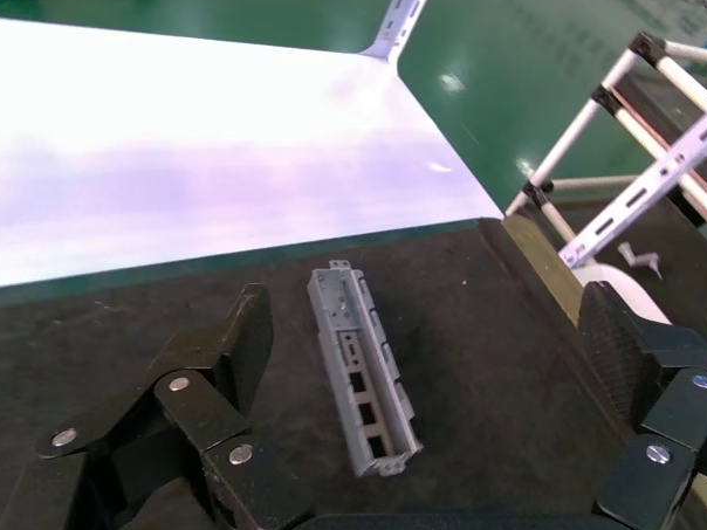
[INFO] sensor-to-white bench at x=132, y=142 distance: 53.6 centimeters
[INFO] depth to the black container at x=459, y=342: 35.4 centimeters
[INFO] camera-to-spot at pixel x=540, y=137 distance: 204.8 centimeters
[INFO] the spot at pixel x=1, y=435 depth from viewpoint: 24.2 centimeters
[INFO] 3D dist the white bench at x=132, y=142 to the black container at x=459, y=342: 39.2 centimeters
